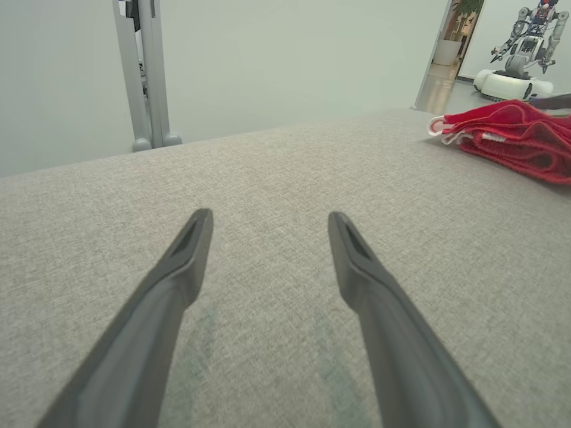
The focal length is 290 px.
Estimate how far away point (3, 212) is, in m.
0.172
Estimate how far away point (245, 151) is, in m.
0.280
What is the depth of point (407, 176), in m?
0.250
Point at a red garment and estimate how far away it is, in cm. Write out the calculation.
Location: (548, 147)
Edge pixels: (525, 174), (541, 112)
Size in the image = sqrt((541 - 525)^2 + (174 - 112)^2) = 64 px
Actual size ≈ 5.9 cm
Distance = focal length * actual size / size in the image = 290 * 5.9 / 64 = 26.7 cm
